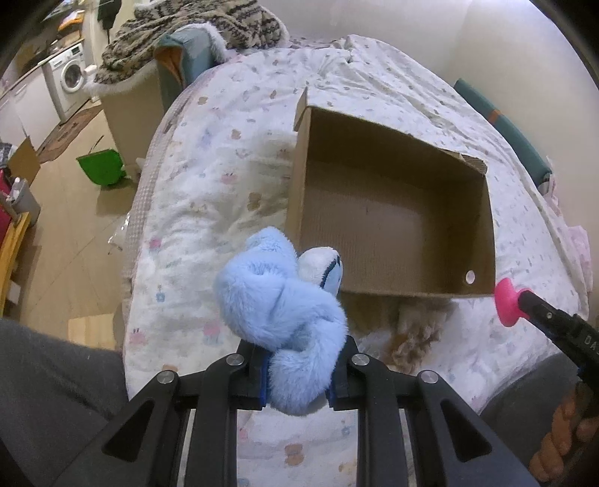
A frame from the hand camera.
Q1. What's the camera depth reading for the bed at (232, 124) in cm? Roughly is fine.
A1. About 37 cm

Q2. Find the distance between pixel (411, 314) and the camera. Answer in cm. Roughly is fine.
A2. About 26 cm

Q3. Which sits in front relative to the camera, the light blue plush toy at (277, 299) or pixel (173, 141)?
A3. The light blue plush toy at (277, 299)

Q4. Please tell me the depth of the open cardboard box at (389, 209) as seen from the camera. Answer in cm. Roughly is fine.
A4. About 32 cm

